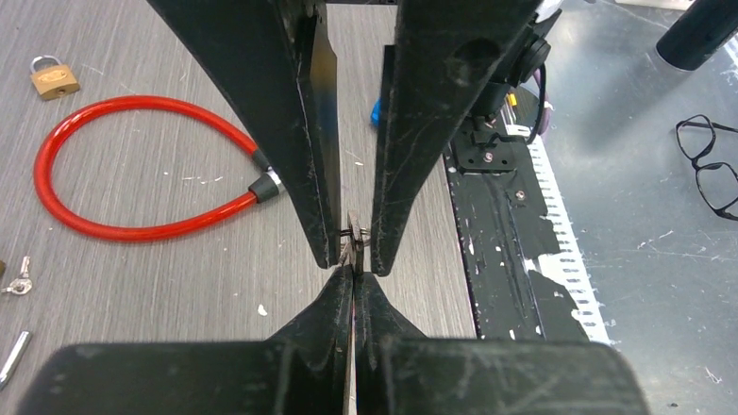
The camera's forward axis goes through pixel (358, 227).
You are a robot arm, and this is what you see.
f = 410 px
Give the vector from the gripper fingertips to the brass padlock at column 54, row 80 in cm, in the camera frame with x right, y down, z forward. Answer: (-31.1, -17.0, 26.7)
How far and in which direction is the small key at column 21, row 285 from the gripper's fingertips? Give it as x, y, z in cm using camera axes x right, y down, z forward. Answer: (-27.4, 2.9, 18.2)
